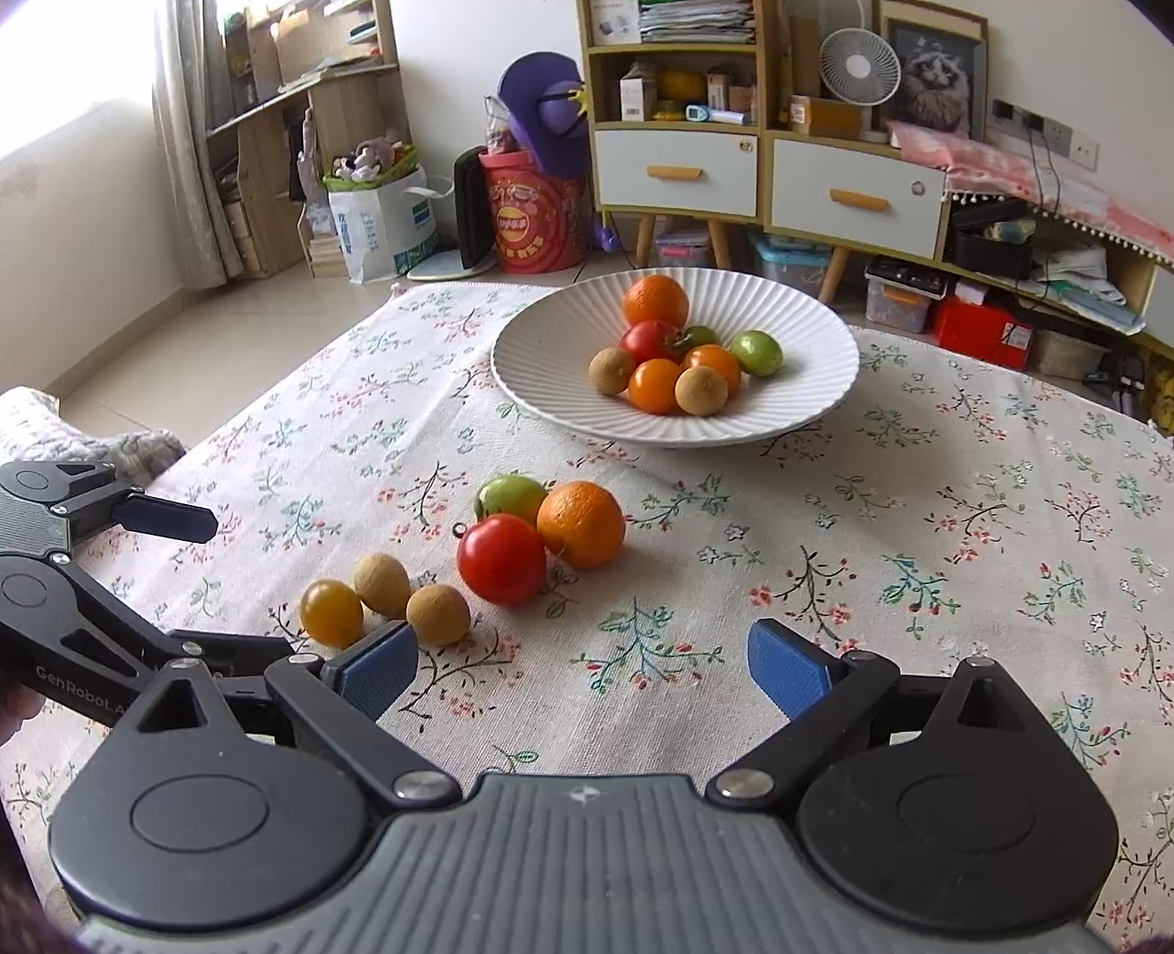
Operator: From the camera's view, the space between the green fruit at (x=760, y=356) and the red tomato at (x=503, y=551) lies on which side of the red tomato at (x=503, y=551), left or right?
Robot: Right.
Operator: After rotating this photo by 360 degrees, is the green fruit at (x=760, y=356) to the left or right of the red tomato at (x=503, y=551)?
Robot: Right.
